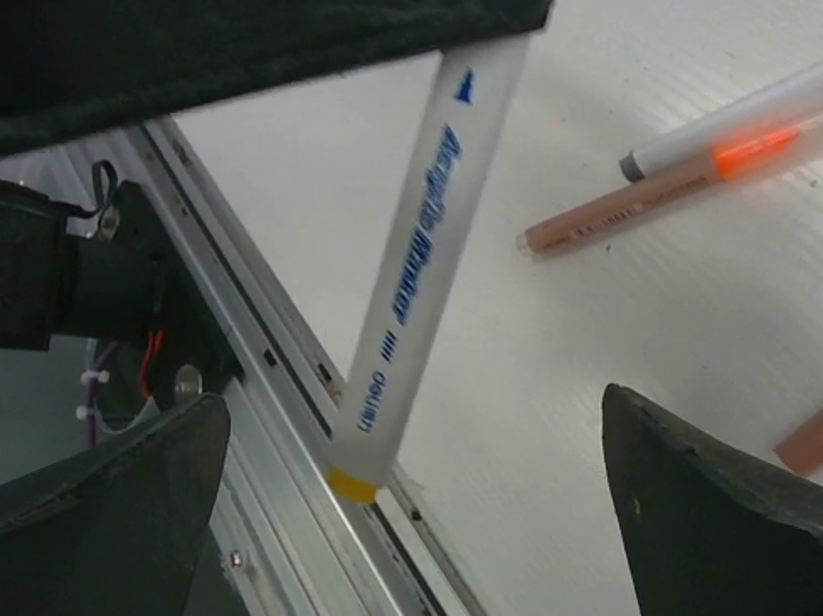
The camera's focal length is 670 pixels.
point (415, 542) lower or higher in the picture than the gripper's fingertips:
Lower.
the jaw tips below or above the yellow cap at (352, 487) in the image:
Above.
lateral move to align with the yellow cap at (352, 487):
Left: 1.0 cm.
